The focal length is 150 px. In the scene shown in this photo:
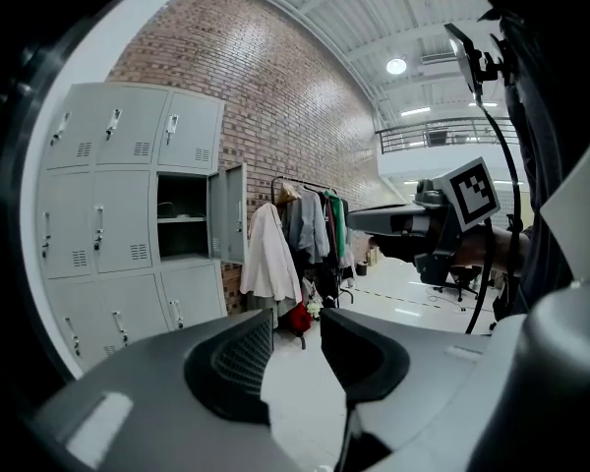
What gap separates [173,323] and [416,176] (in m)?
5.711

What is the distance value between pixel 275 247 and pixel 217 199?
55.0 centimetres

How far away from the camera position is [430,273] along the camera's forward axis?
5.98 inches

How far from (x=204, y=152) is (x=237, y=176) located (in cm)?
29.4

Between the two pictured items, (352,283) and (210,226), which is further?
(352,283)

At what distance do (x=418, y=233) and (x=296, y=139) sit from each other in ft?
6.251

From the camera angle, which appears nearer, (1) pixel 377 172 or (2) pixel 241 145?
(2) pixel 241 145

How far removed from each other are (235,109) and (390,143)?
15.991 feet

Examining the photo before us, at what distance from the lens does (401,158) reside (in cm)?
351.4

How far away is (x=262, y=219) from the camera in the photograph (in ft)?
3.602

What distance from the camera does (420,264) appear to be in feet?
0.528

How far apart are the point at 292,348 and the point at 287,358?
0.117m

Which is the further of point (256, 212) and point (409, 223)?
point (256, 212)

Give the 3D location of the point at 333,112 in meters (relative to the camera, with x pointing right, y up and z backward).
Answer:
(0.694, 2.269, -2.223)

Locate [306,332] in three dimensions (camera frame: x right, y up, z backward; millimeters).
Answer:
(109, -969, -1318)

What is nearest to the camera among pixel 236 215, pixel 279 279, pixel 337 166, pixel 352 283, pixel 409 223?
pixel 409 223

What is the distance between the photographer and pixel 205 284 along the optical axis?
2.201 ft

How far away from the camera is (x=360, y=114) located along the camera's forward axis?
3.145 m

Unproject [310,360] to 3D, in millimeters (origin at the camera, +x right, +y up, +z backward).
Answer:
(119, -1017, -990)

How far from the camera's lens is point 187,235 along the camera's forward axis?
837 mm

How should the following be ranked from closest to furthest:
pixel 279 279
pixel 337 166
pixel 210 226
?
pixel 210 226
pixel 279 279
pixel 337 166

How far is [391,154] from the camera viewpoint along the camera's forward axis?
12.036ft

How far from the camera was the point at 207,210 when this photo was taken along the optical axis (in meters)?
0.675
